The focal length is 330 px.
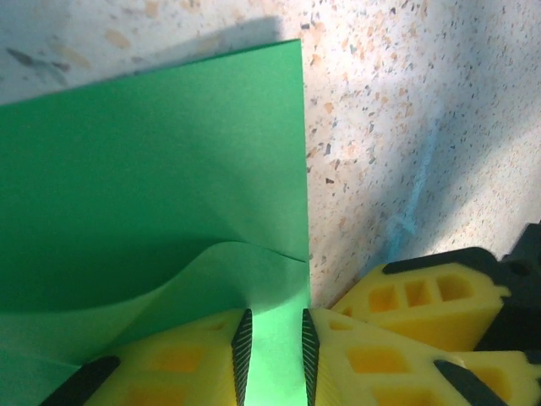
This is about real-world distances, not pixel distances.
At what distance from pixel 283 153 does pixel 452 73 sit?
0.09 m

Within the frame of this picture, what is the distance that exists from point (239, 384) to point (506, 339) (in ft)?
0.30

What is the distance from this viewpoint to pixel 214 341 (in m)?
0.07

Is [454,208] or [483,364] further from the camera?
[454,208]

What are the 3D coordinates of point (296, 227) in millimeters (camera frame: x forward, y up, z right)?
(90, -7, 7)

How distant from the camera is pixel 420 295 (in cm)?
11.9

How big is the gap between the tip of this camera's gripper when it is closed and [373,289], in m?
0.05

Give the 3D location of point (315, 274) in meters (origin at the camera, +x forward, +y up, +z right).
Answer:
(0.110, -0.024, 0.015)

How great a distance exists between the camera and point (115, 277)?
6.1 centimetres

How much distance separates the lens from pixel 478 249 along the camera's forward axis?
12.0 cm

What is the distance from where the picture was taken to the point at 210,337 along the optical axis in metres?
0.07

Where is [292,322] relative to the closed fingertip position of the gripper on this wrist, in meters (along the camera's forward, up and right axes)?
(0.014, -0.005, 0.006)

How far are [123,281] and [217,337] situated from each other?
0.02m

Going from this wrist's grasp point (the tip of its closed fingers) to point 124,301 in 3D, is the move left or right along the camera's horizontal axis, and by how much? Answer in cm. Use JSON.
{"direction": "left", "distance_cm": 3.0}

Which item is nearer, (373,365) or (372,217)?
(373,365)

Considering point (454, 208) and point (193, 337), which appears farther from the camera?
point (454, 208)

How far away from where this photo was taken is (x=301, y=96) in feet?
0.24

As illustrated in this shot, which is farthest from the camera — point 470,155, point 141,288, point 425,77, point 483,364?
point 470,155

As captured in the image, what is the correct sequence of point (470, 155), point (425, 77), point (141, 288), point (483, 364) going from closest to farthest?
point (141, 288), point (483, 364), point (425, 77), point (470, 155)

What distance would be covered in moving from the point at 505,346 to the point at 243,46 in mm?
126

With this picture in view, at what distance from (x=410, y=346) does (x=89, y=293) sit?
0.06 meters

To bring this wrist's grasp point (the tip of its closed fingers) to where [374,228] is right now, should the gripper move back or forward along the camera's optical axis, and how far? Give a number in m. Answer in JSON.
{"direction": "forward", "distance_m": 0.033}

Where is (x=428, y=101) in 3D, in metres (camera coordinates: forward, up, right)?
(0.117, 0.036, 0.057)

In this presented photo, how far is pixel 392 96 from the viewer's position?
101mm

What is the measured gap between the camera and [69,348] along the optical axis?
5.9cm

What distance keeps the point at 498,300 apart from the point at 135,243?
0.11m

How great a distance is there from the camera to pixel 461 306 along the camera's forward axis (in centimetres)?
10.5
